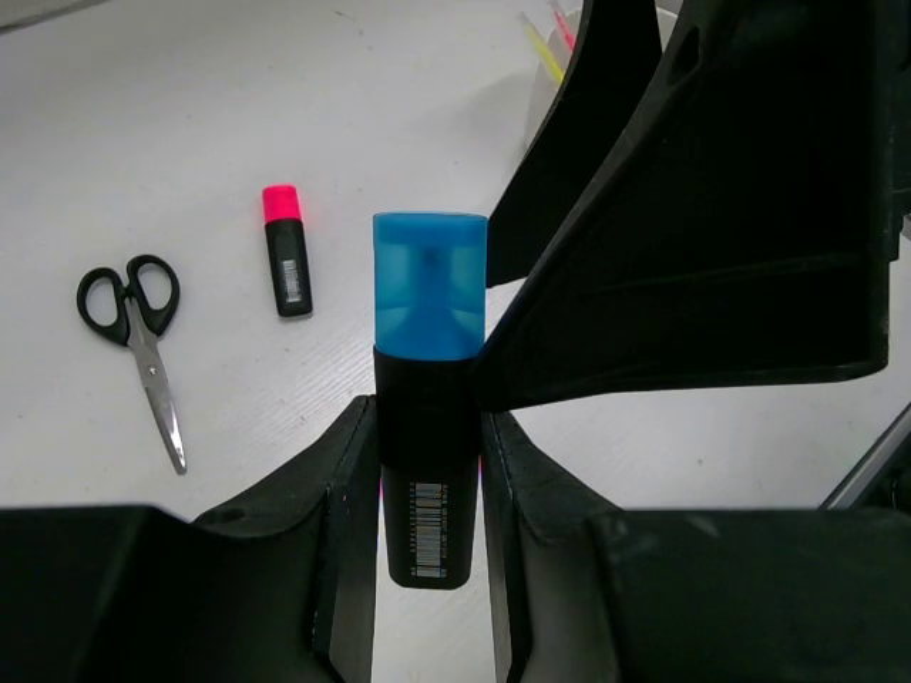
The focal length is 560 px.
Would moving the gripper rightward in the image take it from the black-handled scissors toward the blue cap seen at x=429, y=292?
yes
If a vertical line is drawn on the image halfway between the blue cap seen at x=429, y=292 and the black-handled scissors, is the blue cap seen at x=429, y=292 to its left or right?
right
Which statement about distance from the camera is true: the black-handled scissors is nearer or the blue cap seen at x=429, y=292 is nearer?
the blue cap is nearer
